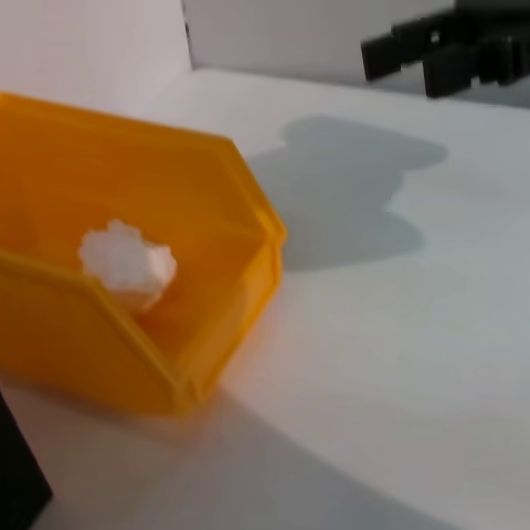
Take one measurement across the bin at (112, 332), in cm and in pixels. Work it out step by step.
Real size ≈ 17.6 cm
Edges: (83, 397), (139, 120)
Size in pixels = √((139 - 83)² + (397 - 120)²) = 283 px
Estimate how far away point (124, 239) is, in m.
0.44
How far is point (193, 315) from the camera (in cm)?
46.5
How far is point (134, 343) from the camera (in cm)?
33.3
